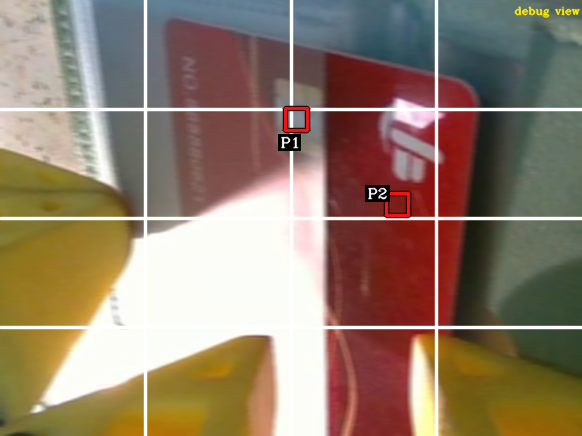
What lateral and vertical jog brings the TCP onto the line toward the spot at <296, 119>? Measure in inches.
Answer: 0.3 to the left; 1.3 up
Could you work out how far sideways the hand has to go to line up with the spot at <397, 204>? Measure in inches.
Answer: 0.3 to the right
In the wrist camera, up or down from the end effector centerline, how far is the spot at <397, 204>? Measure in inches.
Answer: 1.0 up
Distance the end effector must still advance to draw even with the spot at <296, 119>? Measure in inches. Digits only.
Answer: 0.6
